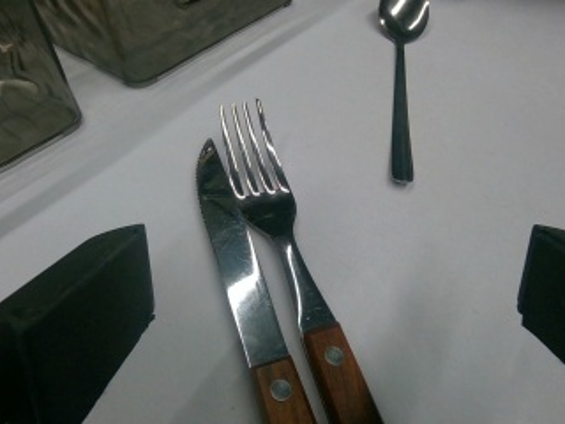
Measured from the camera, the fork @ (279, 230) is 15.3 cm away.
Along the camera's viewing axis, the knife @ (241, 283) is 13.7 cm out.
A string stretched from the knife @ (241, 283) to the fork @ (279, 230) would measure 2.8 cm.
